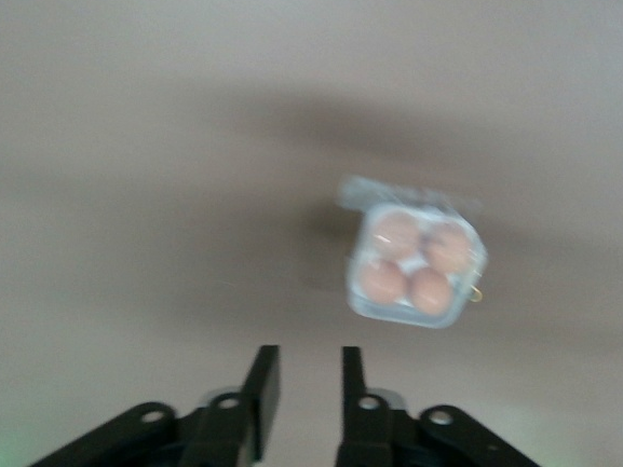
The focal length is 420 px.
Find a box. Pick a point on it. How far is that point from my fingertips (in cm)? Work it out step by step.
Where the fingertips would meet: pixel (309, 370), depth ≈ 16.4 cm
Box: pixel (408, 319), depth ≈ 39.4 cm
Ahead = object depth − fingertip depth = 39.4 − 16.4 = 23.0 cm
Right of the fingertips ≈ 7.9 cm
Down from the fingertips ≈ 3.9 cm
Total distance = √(ahead² + right² + down²) = √(23.0² + 7.9² + 3.9²) = 24.6 cm
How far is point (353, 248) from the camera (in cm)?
40.5
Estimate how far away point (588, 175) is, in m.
0.394
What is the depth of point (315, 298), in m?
0.425
